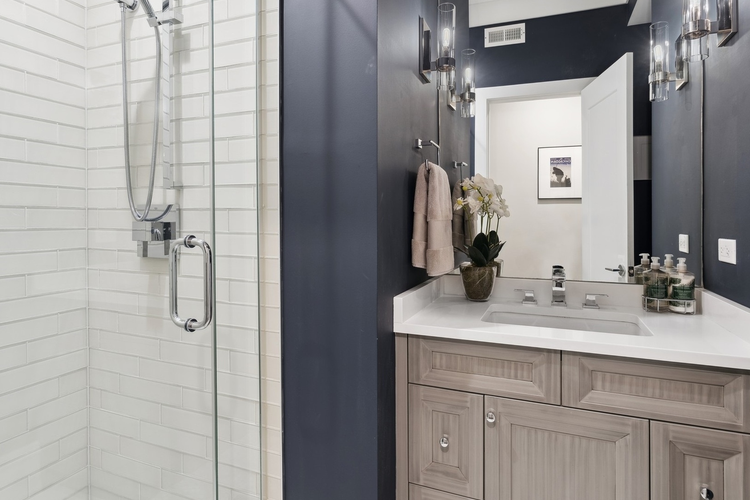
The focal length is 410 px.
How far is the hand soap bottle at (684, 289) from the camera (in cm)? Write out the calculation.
Opposite edges: (681, 257), (682, 313)
Actual size ≈ 19.0 cm
Size in pixels = √((682 - 681)² + (313 - 257)²) = 56 px
Distance from the camera = focal length · actual size / size in pixels = 410 · 19.0 / 56 = 139.1 cm
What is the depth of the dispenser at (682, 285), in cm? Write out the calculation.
Opposite edges: (682, 257), (682, 313)
Actual size ≈ 19.0 cm
Size in pixels = 313 - 257 = 56 px
Distance from the camera = focal length · actual size / size in pixels = 410 · 19.0 / 56 = 139.1 cm
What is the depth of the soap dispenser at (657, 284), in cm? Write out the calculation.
Opposite edges: (656, 257), (656, 311)
Actual size ≈ 18.8 cm
Size in pixels = 311 - 257 = 54 px
Distance from the camera = focal length · actual size / size in pixels = 410 · 18.8 / 54 = 142.7 cm
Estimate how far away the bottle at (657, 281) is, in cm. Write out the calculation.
Opposite edges: (656, 257), (655, 311)
Actual size ≈ 18.7 cm
Size in pixels = √((656 - 655)² + (311 - 257)²) = 54 px
Distance from the camera = focal length · actual size / size in pixels = 410 · 18.7 / 54 = 142.0 cm
